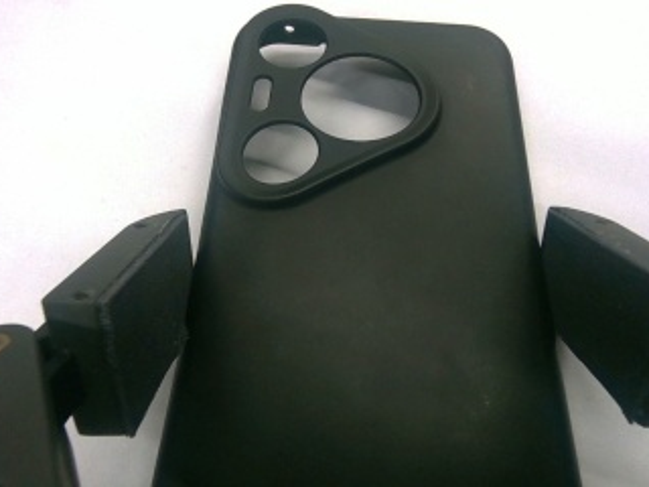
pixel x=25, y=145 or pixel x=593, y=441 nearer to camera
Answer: Pixel x=593, y=441.
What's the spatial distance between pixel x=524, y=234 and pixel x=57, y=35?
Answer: 6 inches.
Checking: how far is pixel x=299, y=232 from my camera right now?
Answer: 3 inches.
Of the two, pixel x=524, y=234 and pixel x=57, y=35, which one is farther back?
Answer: Pixel x=57, y=35.
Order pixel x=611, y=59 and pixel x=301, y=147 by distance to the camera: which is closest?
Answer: Pixel x=301, y=147.
